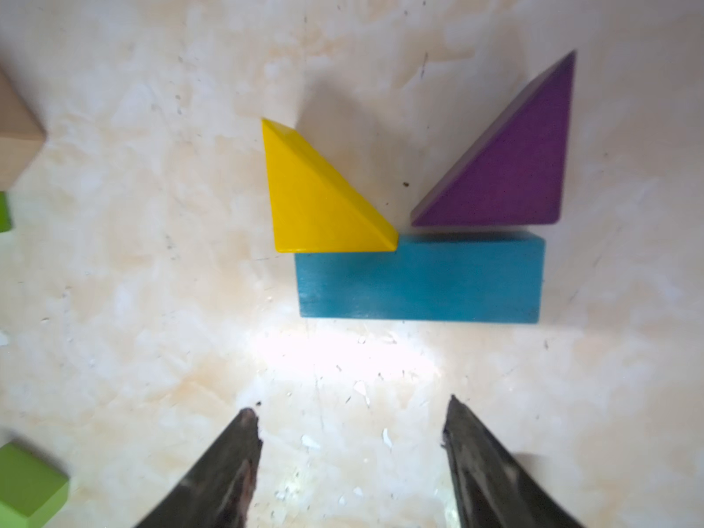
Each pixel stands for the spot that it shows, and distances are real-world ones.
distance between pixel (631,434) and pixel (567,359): 4.1 centimeters
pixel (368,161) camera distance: 11.8 centimeters
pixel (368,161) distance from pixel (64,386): 22.1 centimeters
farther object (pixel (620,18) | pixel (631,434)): pixel (631,434)
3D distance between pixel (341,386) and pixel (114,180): 14.3 centimeters
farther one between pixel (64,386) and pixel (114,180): pixel (64,386)
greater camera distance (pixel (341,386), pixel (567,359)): pixel (341,386)
